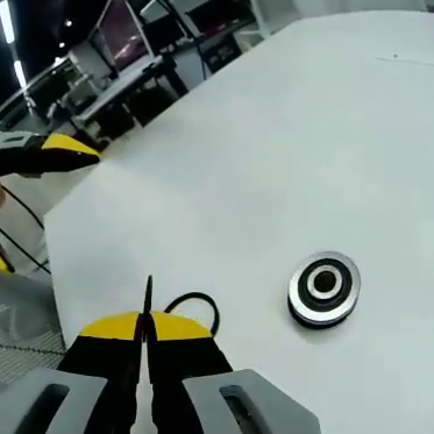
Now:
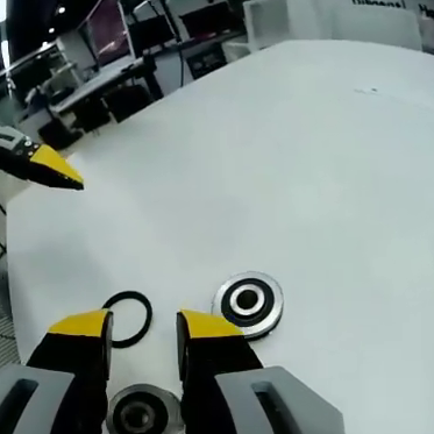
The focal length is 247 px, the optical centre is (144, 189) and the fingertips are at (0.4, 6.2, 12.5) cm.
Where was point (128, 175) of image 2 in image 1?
[165, 173]
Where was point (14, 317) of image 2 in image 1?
[63, 331]
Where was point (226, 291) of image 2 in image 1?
[302, 274]
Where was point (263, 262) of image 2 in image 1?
[330, 242]
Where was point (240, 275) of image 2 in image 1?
[315, 255]
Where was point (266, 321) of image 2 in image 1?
[344, 305]
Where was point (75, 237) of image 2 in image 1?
[119, 242]
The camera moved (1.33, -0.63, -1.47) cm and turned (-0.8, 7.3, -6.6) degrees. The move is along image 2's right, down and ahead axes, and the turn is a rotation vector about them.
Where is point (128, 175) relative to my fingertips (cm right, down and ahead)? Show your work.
Match in image 1: (165, 173)
Lens distortion: small
With the camera's turn undone = (165, 173) rotated by (0.8, -7.3, 6.6) degrees = (135, 170)
Parallax in x = 135 - 128 = 7 px, too small to triangulate
Depth ≈ 34.2 cm
Right of the camera = (x - centre x) × depth / focal length = (128 - 144) × 34.2 / 247 = -2.2 cm
Down from the camera = (y - centre y) × depth / focal length = (175 - 189) × 34.2 / 247 = -1.9 cm
Offset = (right, down, depth) - fingertips = (-2.2, -1.9, 34.2) - (0.4, 6.2, 12.5) = (-2.6, -8.1, 21.7) cm
Is that point where the fingertips would close? no
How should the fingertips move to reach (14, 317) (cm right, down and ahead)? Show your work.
Match in image 1: (63, 331)
Lens distortion: too large to triangulate
Depth ≈ 20.1 cm
Right of the camera ≈ -13.3 cm
Down from the camera ≈ 13.0 cm
Offset = (right, down, depth) - fingertips = (-13.3, 13.0, 20.1) - (0.4, 6.2, 12.5) = (-13.7, 6.8, 7.6) cm
Is that point where the fingertips would close? no
